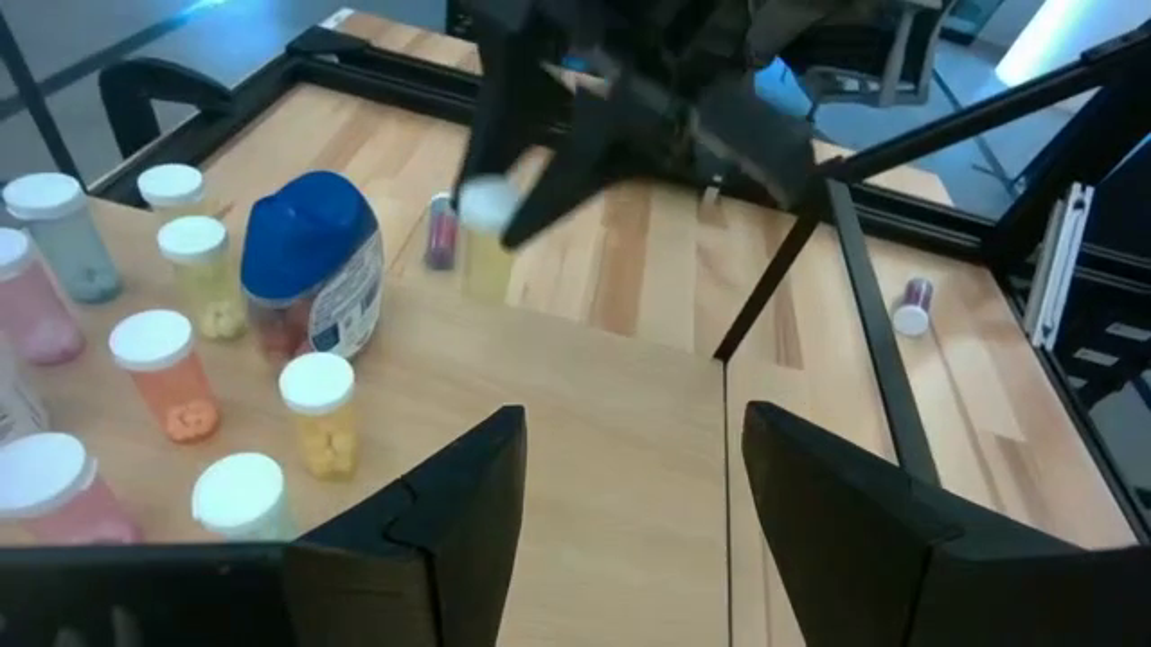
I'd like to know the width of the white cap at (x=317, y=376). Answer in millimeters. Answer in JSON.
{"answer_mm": 26}
